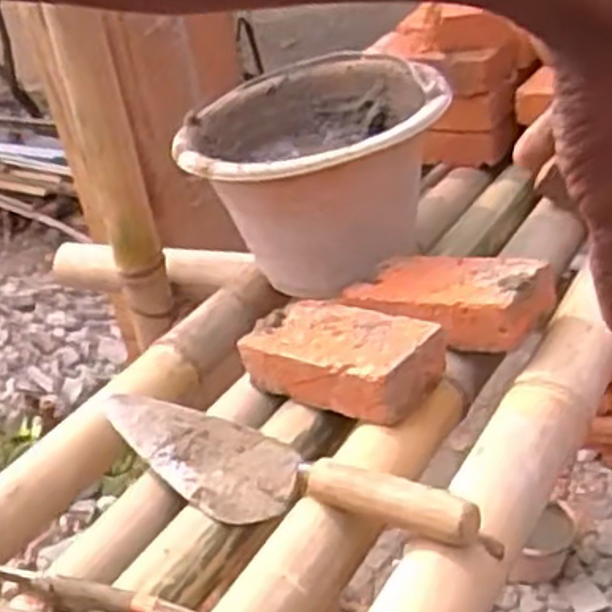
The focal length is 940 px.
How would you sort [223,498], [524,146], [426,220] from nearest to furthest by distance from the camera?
[524,146]
[223,498]
[426,220]

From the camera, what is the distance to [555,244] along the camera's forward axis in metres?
0.926

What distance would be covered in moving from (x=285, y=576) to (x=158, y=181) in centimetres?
100.3

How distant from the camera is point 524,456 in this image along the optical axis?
2.123 ft

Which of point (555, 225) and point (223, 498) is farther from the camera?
point (555, 225)

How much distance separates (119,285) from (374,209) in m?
0.439

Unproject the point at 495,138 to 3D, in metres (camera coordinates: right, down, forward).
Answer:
(0.208, -0.184, 1.052)

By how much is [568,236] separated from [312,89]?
0.294 meters

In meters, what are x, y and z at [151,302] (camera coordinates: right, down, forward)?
(-0.187, -0.004, 1.130)

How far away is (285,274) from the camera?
922 mm

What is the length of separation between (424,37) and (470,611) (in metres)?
0.709

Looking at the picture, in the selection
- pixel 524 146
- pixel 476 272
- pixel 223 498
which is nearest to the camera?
pixel 524 146

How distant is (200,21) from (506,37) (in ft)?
2.138

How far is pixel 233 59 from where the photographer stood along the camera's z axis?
5.255ft

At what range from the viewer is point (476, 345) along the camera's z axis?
735mm

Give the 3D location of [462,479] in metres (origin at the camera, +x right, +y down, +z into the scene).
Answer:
(0.106, 0.118, 0.639)

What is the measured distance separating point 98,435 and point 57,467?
1.58 inches

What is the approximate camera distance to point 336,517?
2.051ft

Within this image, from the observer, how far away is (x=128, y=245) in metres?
1.080

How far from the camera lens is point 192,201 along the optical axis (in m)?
1.533

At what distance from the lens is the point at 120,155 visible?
1.039m

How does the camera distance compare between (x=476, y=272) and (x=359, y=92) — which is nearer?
(x=476, y=272)

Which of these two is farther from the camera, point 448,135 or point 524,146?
point 448,135
